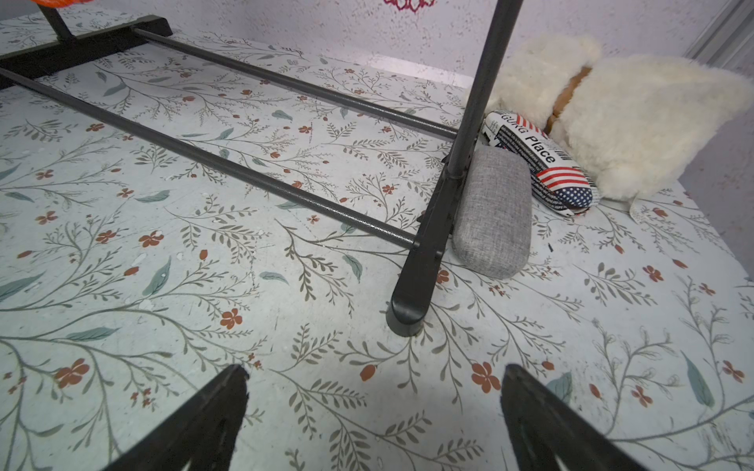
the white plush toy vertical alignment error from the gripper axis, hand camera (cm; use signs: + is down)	-6.8
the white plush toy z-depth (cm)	26.0
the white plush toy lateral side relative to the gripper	right
